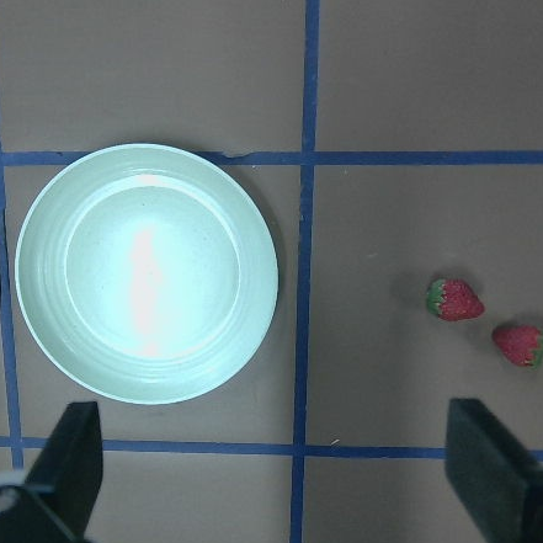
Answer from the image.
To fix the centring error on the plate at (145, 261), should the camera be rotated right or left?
left
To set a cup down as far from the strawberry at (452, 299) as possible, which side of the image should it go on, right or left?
left
